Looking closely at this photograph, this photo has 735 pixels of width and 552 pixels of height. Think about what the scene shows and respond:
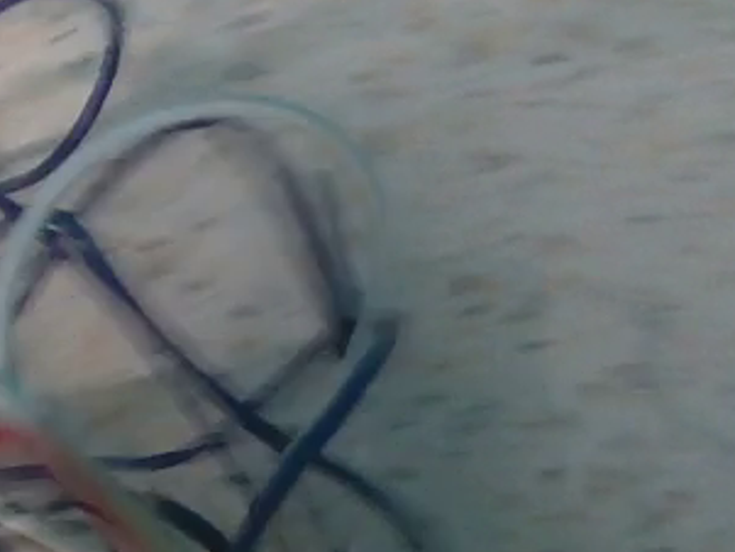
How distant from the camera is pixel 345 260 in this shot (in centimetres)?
12.9

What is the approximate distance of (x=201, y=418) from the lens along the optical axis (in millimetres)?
129

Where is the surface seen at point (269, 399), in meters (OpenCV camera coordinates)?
(-0.013, 0.017, 0.128)

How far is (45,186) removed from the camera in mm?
133

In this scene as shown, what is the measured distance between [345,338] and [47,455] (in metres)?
0.04

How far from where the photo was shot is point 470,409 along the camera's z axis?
0.416 ft

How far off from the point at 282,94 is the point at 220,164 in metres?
0.01

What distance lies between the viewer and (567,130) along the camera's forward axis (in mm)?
129

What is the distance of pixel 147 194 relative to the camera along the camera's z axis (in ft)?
0.43

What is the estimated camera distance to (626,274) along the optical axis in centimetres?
12.7

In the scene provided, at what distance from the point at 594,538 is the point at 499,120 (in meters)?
0.06

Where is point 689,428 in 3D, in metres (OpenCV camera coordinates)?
(0.039, 0.019, 0.125)

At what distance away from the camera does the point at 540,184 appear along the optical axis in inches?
5.05

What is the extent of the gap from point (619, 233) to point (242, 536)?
0.206 feet

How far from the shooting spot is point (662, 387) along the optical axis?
0.13 metres

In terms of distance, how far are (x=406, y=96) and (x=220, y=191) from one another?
0.093ft

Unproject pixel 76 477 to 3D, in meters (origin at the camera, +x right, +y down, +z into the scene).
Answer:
(-0.040, 0.028, 0.129)
